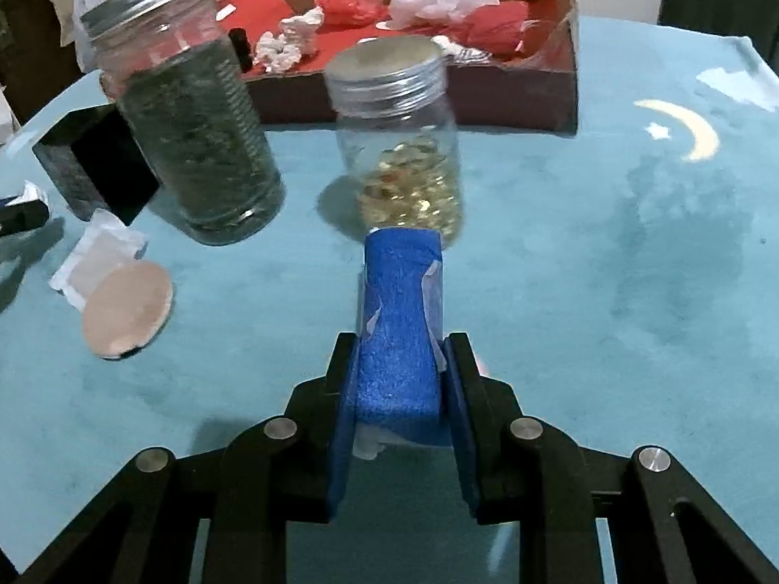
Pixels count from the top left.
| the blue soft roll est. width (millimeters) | 23 |
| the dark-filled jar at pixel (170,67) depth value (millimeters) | 135 |
